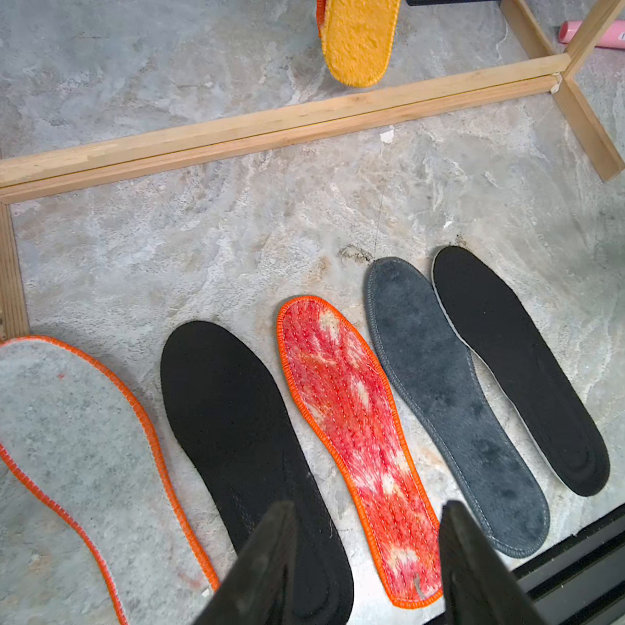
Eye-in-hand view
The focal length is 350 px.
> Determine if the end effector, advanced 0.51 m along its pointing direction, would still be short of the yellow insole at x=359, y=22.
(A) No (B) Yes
(A) No
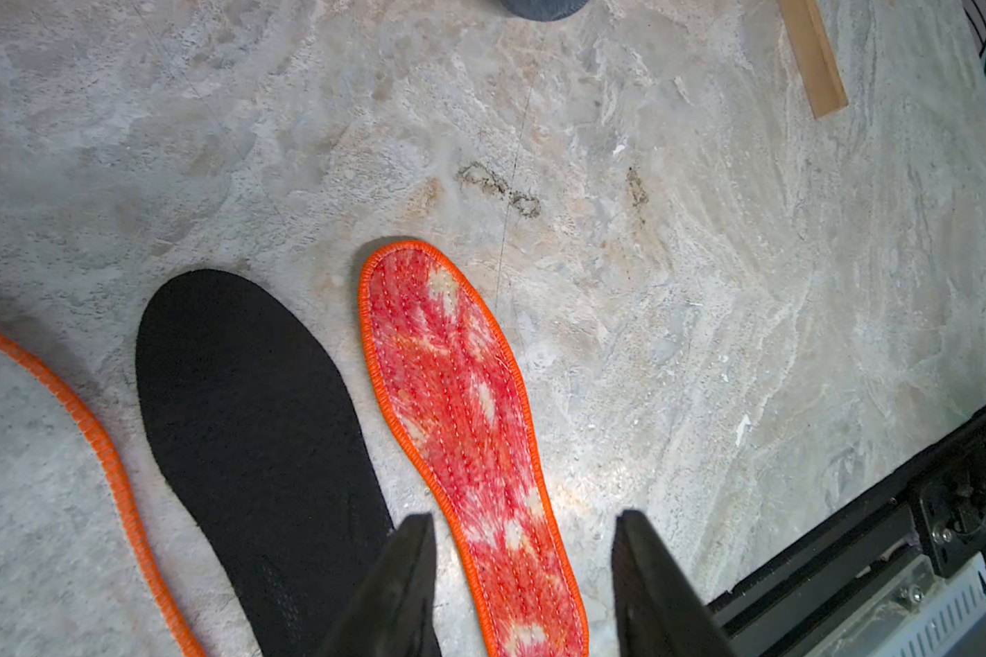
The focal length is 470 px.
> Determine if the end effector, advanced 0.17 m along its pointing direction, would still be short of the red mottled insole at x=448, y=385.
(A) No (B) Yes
(A) No
